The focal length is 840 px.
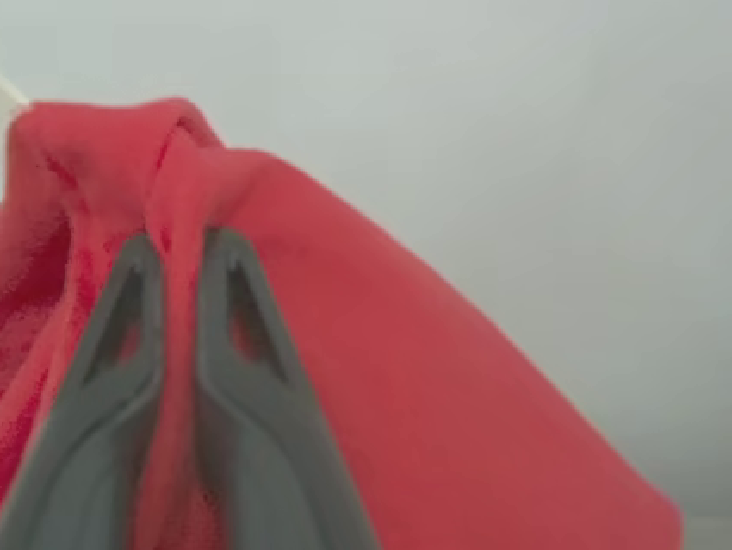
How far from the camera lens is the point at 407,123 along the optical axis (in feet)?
1.326

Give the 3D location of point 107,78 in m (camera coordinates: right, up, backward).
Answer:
(-0.123, 0.095, -0.386)

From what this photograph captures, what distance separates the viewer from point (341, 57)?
15.21 inches

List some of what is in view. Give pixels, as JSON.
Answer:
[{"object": "red soft-fabric garment", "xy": [428, 421]}]

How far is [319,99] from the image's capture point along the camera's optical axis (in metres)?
0.396

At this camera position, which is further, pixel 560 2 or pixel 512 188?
pixel 512 188

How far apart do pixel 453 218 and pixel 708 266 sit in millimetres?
124

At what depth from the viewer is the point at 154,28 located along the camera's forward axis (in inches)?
14.76

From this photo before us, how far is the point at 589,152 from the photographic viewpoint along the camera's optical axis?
415mm

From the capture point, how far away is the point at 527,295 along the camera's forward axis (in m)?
0.457

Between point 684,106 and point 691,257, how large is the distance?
8.0 centimetres

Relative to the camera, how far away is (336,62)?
387 millimetres

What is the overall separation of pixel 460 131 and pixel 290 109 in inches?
3.13

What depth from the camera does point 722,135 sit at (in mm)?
413

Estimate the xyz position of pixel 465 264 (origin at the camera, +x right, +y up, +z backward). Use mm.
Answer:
(48, 6, -446)
